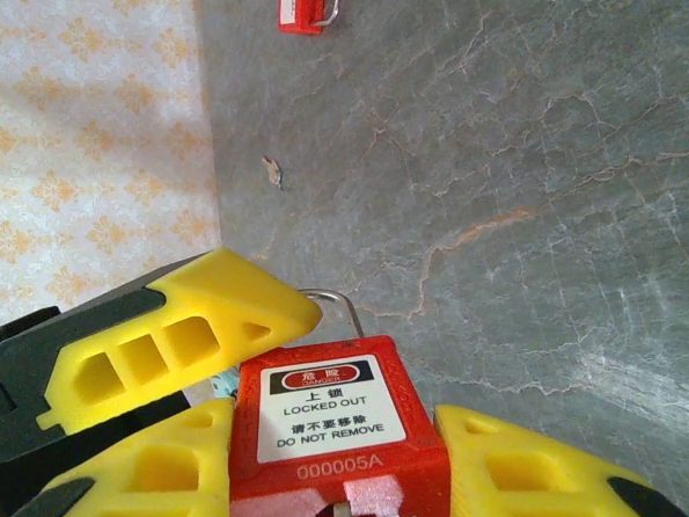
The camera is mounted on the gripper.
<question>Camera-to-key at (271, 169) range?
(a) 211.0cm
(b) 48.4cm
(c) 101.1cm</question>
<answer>(b) 48.4cm</answer>
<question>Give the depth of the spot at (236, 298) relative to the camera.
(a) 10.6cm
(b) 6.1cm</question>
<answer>(a) 10.6cm</answer>
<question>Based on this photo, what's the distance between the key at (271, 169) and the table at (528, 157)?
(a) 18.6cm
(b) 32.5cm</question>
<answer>(b) 32.5cm</answer>
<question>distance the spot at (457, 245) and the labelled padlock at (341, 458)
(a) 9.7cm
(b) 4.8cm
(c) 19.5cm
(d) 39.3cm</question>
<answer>(c) 19.5cm</answer>
